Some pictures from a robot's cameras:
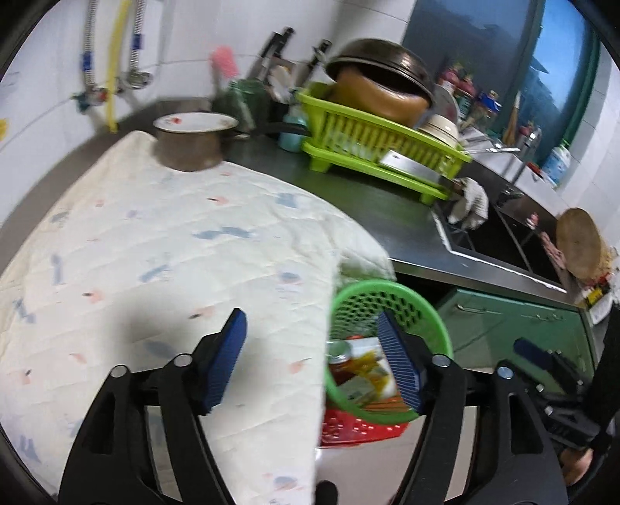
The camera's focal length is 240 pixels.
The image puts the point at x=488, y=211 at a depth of 76 cm.
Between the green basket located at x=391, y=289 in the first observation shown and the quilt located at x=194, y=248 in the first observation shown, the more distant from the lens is the green basket.
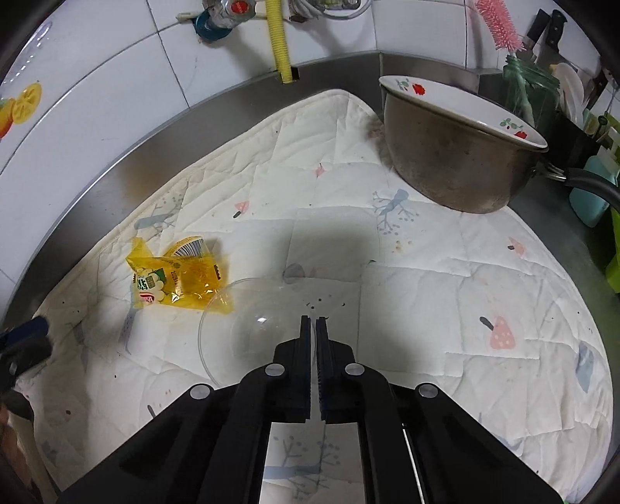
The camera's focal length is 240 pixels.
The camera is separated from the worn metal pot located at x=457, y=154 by 15 cm.
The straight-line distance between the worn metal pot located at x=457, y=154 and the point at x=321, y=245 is 14 cm.
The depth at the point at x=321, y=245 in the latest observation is 20 cm.
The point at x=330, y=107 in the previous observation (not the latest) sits 41 cm from the camera.
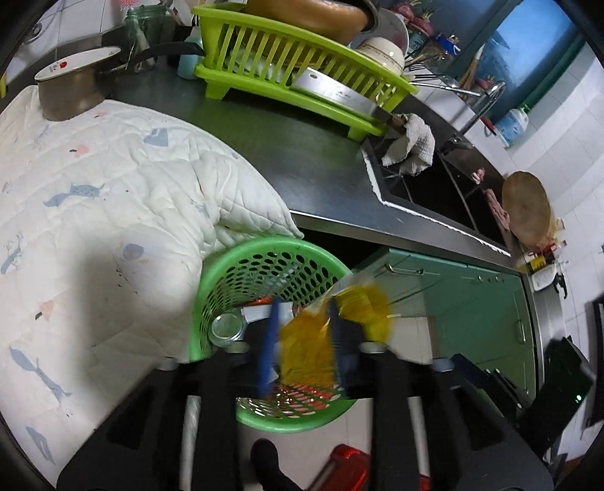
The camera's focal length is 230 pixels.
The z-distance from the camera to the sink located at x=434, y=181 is 58 cm.
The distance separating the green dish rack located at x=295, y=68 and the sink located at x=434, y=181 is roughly 49 cm.
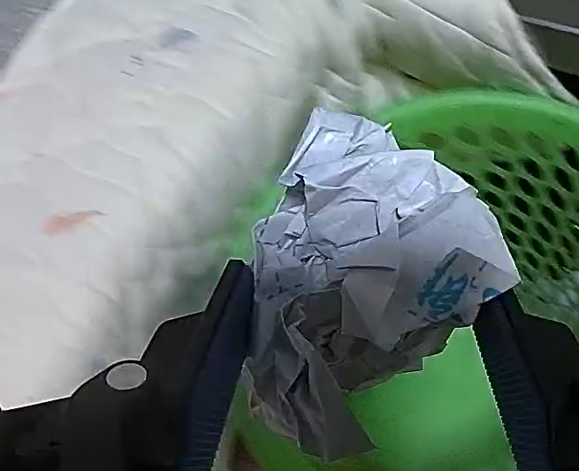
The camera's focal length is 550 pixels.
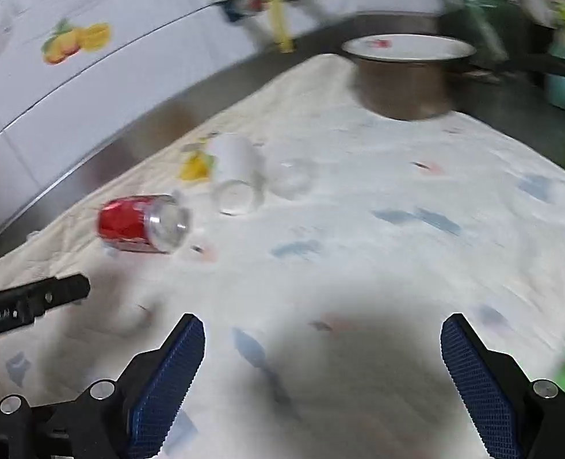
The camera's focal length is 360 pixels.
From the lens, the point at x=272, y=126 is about 55 cm away.
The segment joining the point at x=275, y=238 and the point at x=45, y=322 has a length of 33 cm.
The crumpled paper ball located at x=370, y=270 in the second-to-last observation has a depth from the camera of 12 cm.
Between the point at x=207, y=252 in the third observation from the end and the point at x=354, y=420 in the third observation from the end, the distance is 112 cm.
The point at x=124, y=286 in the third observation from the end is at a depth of 16 cm.
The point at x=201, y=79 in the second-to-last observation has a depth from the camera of 26 cm.
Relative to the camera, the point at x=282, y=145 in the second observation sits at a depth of 26 cm.
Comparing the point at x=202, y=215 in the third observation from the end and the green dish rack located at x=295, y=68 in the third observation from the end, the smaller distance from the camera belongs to the point at x=202, y=215 in the third observation from the end.
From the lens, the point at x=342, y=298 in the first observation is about 41 cm away.
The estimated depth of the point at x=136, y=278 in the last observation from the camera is 39 cm.
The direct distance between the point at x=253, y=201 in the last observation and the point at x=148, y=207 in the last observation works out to 12 cm.
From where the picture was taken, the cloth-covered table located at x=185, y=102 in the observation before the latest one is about 25 cm away.
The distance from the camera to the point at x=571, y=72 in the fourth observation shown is 27 cm.
